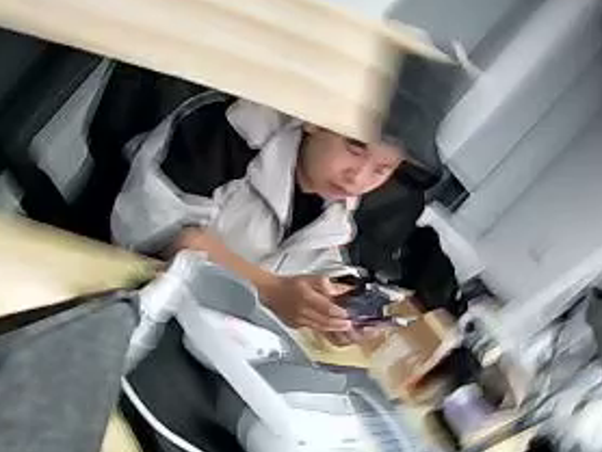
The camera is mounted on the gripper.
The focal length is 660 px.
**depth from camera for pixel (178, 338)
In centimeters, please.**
77.4

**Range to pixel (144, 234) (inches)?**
41.4

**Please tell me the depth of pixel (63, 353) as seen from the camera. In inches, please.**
3.3

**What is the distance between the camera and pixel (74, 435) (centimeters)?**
8.6

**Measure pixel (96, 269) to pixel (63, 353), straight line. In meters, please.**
0.779

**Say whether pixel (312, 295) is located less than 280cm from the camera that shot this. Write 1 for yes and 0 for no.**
1

